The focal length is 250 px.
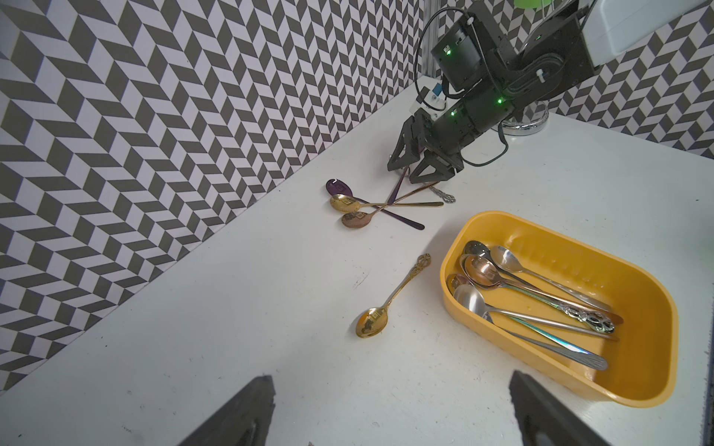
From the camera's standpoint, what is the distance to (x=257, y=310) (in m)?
0.382

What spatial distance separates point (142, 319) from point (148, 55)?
1.175 feet

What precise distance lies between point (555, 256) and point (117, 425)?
611 mm

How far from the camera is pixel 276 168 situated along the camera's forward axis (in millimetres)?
536

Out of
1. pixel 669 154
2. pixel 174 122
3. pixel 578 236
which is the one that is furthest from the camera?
pixel 669 154

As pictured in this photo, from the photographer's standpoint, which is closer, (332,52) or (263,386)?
(263,386)

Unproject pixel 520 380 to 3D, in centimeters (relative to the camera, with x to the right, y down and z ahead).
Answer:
(5.0, 4.6, 8.5)

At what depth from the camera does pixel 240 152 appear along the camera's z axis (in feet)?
1.524

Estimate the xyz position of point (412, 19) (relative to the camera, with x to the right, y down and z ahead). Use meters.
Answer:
(0.103, -0.526, 0.648)

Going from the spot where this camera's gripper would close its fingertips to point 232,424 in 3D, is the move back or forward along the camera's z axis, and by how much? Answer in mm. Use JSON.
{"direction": "back", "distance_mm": 27}

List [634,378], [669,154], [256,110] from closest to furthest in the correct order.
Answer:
[634,378] → [256,110] → [669,154]

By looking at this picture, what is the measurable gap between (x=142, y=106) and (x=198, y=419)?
39.3 cm

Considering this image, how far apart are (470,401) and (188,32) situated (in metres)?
0.578

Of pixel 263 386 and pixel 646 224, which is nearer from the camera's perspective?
pixel 263 386

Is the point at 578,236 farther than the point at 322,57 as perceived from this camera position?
No

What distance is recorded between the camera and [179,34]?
33.7cm

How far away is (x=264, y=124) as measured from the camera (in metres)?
0.478

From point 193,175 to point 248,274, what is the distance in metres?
0.184

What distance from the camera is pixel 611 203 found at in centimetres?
43.6

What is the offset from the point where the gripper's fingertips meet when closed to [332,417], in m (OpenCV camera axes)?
(-0.049, 0.152, 0.200)

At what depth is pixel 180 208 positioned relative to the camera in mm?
432

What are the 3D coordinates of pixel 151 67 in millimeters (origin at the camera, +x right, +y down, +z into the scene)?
(-294, -209, 332)

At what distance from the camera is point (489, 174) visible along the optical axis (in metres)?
0.496

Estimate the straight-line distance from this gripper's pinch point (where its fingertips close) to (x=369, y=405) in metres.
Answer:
0.248

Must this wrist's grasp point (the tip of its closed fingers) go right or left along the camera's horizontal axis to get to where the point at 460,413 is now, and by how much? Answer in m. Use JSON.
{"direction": "right", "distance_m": 0.099}

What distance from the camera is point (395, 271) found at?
395 mm

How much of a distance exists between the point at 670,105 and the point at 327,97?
0.716m
